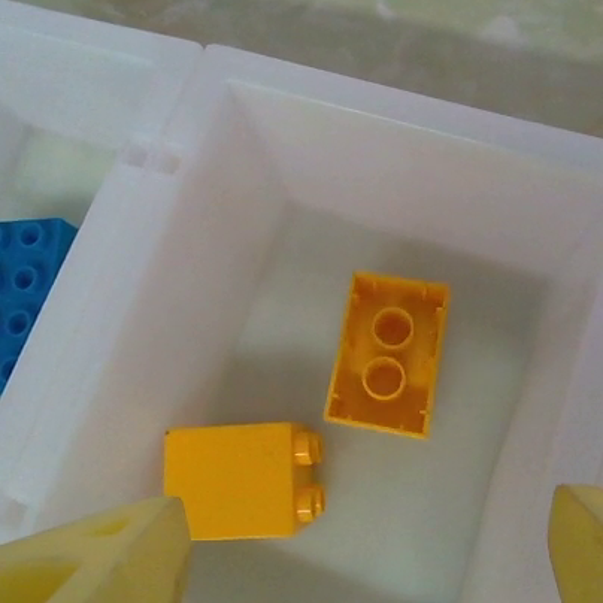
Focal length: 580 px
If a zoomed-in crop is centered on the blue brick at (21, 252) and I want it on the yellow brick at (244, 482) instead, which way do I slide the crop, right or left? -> right
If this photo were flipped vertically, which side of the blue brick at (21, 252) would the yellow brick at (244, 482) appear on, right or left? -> right
